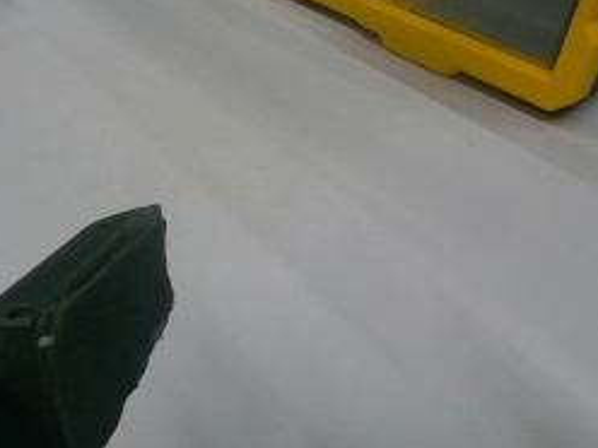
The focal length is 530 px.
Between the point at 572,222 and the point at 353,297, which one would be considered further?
the point at 572,222

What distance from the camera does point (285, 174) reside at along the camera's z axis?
23.1 centimetres

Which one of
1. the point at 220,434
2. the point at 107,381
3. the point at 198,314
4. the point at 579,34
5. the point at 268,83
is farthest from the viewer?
the point at 268,83

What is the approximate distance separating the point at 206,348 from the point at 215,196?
7.3 cm

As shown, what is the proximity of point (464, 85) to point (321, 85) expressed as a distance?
0.284ft

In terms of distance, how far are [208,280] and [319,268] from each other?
3.9 cm

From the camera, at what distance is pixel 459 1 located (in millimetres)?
295

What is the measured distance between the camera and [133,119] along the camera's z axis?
259mm

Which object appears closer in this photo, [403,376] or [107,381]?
[107,381]

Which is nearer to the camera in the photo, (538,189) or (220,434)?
(220,434)

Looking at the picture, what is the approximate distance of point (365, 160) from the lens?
0.795ft

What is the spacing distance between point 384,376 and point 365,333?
0.02 metres

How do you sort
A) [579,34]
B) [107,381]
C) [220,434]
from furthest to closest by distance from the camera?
[579,34] > [220,434] > [107,381]

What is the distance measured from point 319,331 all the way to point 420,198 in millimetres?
83

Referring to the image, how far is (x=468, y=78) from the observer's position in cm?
31.2

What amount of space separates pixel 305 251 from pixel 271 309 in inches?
1.15

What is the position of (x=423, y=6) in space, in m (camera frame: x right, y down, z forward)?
(0.077, -0.135, 0.315)

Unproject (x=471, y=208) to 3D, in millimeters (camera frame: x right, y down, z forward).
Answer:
(74, -7, 220)

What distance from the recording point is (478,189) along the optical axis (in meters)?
0.23

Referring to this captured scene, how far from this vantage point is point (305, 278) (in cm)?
18.7

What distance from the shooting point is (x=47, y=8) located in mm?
354

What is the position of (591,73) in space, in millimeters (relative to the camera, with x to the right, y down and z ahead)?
(149, -76, 252)

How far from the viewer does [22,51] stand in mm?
305
